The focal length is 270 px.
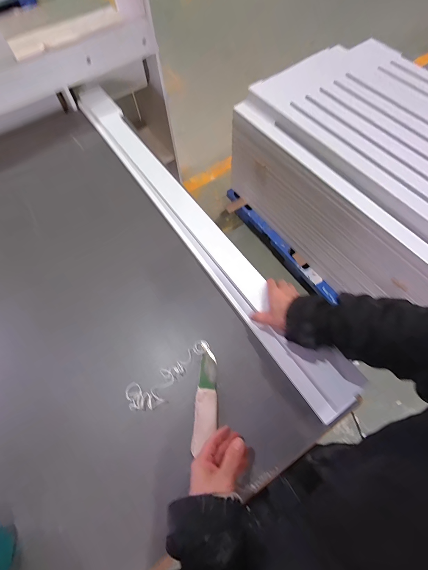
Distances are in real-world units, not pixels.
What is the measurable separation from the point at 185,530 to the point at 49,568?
0.313 m

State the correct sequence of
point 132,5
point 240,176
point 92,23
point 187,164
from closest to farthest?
point 132,5 → point 92,23 → point 240,176 → point 187,164

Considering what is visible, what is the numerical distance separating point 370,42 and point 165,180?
4.379 ft

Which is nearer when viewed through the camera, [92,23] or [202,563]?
[202,563]

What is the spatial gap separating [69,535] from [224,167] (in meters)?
1.846

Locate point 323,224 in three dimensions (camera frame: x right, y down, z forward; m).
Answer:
(0.468, -0.259, 1.161)

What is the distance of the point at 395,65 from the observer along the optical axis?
130.2 centimetres

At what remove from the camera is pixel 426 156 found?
103.3cm

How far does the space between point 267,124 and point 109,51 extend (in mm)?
652

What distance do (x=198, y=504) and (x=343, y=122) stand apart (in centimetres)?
129.6

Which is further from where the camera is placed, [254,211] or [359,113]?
[254,211]

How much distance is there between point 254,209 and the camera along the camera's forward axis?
5.030 ft

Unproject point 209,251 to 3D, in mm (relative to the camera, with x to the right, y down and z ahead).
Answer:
(-11, -82, 661)

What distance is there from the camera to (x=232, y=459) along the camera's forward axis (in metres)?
0.394

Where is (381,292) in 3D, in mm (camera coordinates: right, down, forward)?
(688, 30, 1118)

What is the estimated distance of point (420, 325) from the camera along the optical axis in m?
0.356

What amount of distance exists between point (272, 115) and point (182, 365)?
3.580ft

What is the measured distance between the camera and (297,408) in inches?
21.49

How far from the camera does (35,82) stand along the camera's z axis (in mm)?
1027

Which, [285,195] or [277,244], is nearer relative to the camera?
[285,195]

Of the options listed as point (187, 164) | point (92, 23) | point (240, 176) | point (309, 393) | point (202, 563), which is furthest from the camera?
point (187, 164)

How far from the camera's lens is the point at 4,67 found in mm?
966

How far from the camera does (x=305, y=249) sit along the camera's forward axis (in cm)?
135.9
